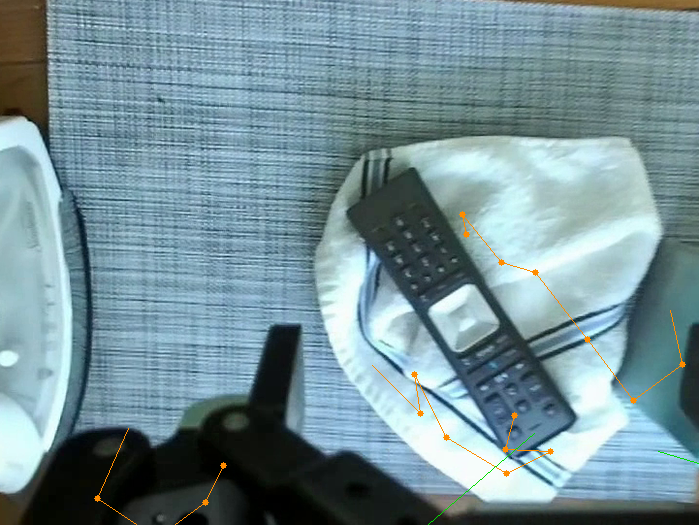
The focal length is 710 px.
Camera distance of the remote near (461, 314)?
43.4 centimeters
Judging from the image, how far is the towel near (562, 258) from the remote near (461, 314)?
7.1 centimeters
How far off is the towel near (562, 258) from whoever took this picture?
43.3 centimeters
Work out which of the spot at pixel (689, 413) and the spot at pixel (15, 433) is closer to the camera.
the spot at pixel (689, 413)
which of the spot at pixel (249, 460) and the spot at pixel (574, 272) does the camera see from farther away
the spot at pixel (574, 272)
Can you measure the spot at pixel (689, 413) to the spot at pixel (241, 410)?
10.3 centimeters
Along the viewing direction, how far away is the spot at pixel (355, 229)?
44.7 centimeters
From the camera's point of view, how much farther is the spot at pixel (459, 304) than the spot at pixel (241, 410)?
31.6 centimeters
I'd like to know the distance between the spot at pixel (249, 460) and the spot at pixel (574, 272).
37.5 centimeters
